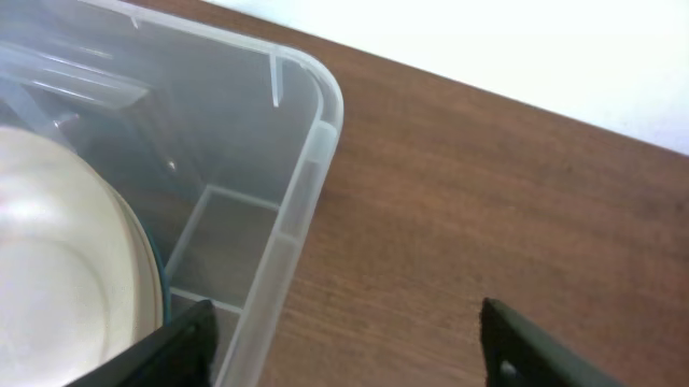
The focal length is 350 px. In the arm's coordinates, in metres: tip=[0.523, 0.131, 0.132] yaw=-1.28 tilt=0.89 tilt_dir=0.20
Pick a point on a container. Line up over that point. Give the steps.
Container: at (168, 92)
Where the gripper would land: (316, 344)
Gap right in the image ≈ -0.081 m
Gap up in the image ≈ 0.108 m
Image right, in the arm's axes = (cos(yaw), sin(yaw)) = (cos(-1.28), sin(-1.28)) = (0.287, -0.958)
Image up, in the arm's axes = (-sin(yaw), cos(yaw)) = (0.958, 0.287)
Move = gap right × image right + gap up × image up = -0.081 × (0.287, -0.958) + 0.108 × (0.958, 0.287) = (0.080, 0.109) m
Target = tip + move = (0.523, 0.131) + (0.080, 0.109) = (0.603, 0.240) m
Length of the move = √(0.080² + 0.109²) = 0.135 m
Already lined up (within 0.02 m)? 0.135 ≥ 0.02, so no
